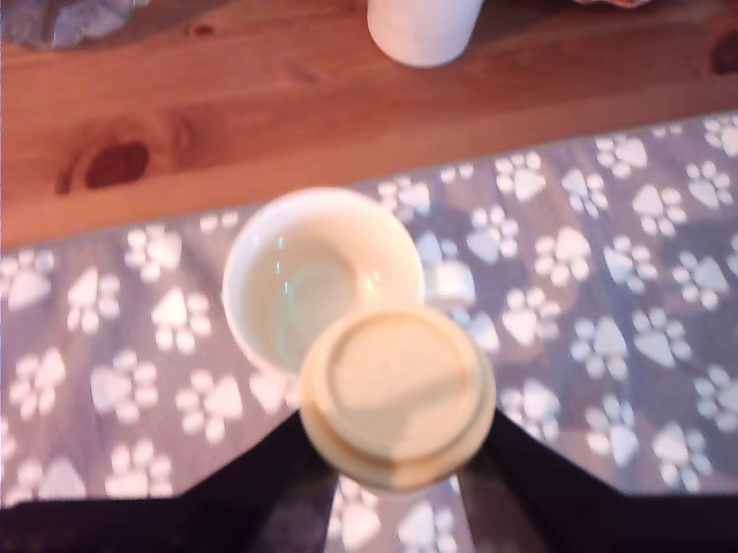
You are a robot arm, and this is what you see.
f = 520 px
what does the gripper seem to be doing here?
holding a round beige object over or next to a white mug, maybe to place or pour
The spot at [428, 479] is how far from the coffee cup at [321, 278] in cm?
Roughly 21.0 centimetres in a straight line.
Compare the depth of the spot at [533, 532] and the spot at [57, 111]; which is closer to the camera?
The spot at [533, 532] is nearer the lens.
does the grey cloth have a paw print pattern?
yes, white paw prints
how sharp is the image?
It's soft and a bit blurry overall, with the held object out of focus.
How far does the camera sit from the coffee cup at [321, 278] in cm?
It's about 28.5 centimetres away.
